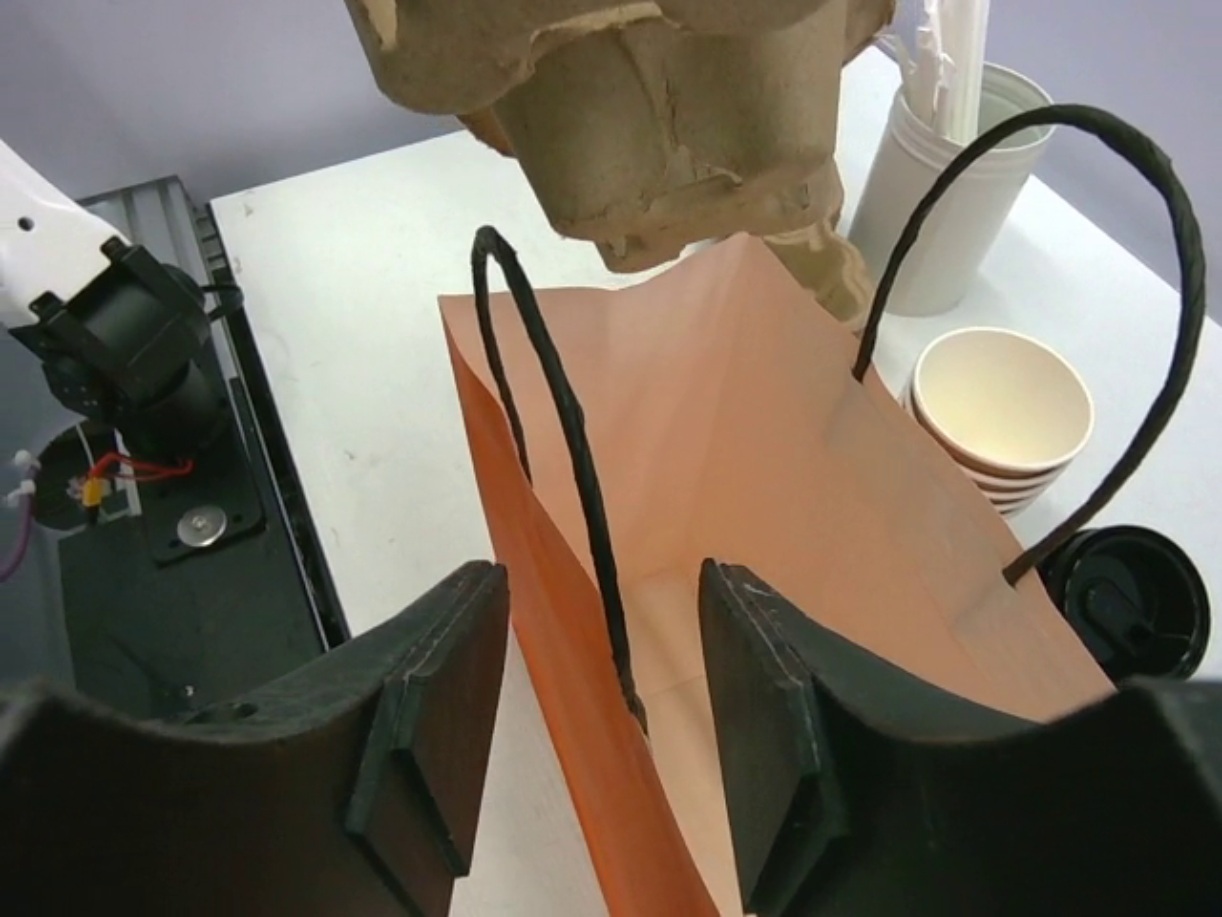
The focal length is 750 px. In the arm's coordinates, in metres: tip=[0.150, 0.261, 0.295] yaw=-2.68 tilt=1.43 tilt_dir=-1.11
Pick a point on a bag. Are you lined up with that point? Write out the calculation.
Bag: at (749, 444)
Spot straight below the gripper: (588, 789)
Error right in the image ~ 0.070 m
Error up in the image ~ 0.121 m
Image right, in the arm's axes = (cos(yaw), sin(yaw)) = (cos(-2.68), sin(-2.68)) = (-0.895, -0.445)
Image up, in the arm's axes = (-sin(yaw), cos(yaw)) = (0.445, -0.895)
Move = error right * image right + error up * image up = 0.070 * (-0.895, -0.445) + 0.121 * (0.445, -0.895) = (-0.009, -0.139) m
Target = tip + move = (0.150, 0.261) + (-0.009, -0.139) = (0.141, 0.122) m
Length of the move = sqrt((-0.009)**2 + (-0.139)**2) = 0.139 m
Lined up (within 0.02 m)? 0.139 >= 0.02, so no
